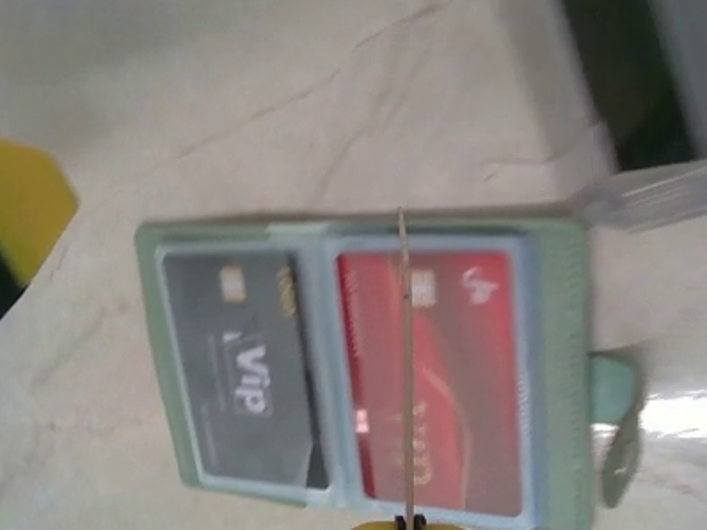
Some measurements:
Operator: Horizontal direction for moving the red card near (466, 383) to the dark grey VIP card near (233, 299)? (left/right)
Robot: left
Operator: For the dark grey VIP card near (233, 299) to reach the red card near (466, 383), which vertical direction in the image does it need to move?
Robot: down
